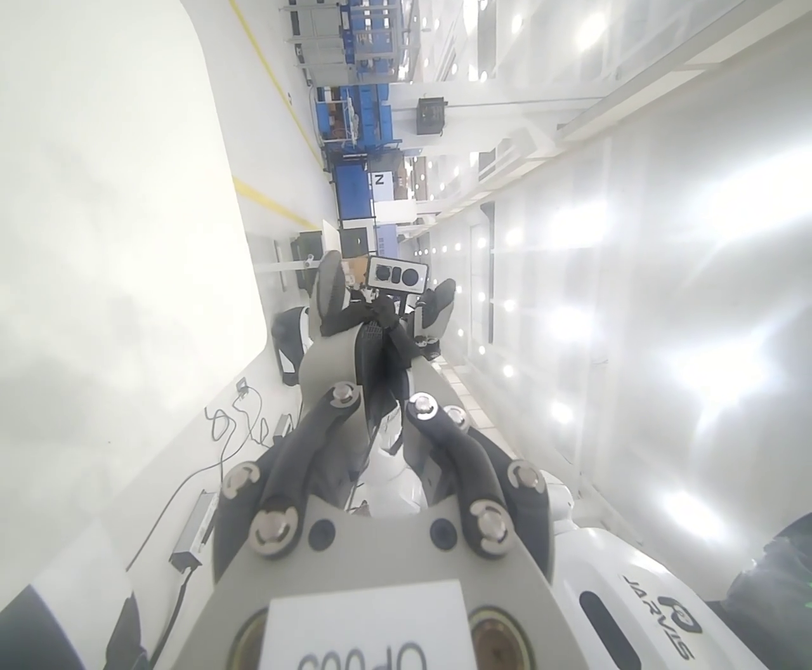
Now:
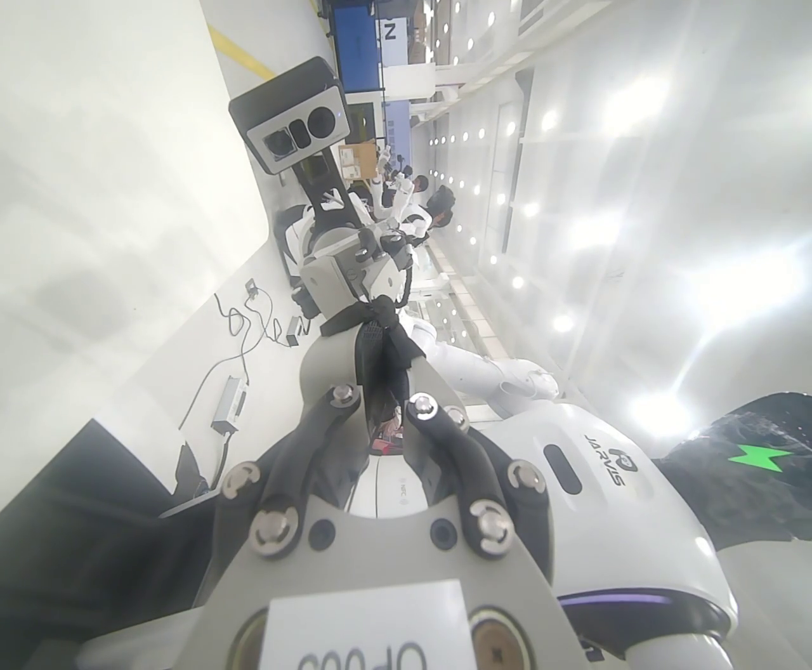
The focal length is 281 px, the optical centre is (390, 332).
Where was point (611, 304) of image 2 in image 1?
[604, 391]
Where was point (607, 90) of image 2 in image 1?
[555, 215]
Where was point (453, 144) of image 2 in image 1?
[435, 254]
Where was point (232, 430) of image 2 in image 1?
[194, 564]
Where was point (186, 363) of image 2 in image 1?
[156, 477]
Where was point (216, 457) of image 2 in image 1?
[167, 607]
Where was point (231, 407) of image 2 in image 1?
[199, 531]
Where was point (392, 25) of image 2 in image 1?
[381, 176]
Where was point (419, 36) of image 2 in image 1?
[402, 182]
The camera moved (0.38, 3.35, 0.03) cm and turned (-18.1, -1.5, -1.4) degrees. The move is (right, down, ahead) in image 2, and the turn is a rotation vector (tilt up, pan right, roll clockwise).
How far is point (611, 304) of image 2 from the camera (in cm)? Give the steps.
Match in image 1: (604, 391)
Lens distortion: small
Corrected for the turn = (604, 391) rotated by (18.1, 1.5, 1.4) degrees = (611, 307)
Parallax in y = 307 - 304 = 3 px, too small to triangulate
Estimated depth ~ 440.5 cm
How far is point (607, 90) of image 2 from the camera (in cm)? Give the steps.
Match in image 1: (555, 215)
Lens distortion: small
Corrected for the turn = (555, 215) rotated by (18.1, 1.5, 1.4) degrees = (607, 92)
Parallax in y = 92 - 90 = 2 px, too small to triangulate
Estimated depth ~ 409.9 cm
